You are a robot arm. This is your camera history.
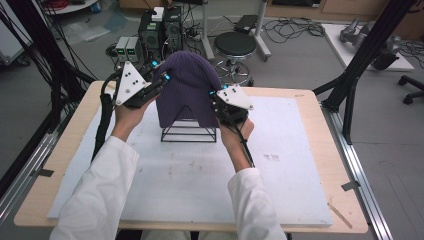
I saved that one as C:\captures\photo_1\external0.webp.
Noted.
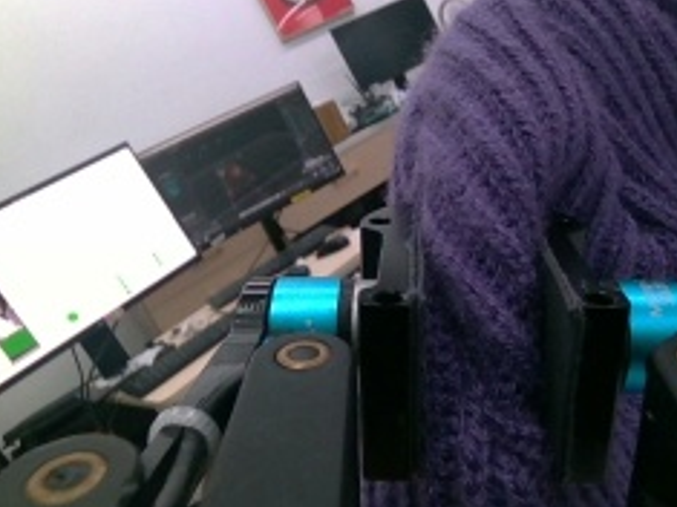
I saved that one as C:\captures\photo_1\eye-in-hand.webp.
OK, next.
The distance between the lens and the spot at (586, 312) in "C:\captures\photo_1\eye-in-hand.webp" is 0.076 m.
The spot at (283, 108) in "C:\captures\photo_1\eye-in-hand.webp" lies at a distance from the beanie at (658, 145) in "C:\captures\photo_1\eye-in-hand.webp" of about 1.882 m.
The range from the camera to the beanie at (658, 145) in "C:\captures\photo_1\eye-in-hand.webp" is 0.112 m.
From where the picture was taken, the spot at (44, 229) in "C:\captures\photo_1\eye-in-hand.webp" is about 1.552 m away.
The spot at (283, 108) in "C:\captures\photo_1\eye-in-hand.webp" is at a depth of 1.932 m.
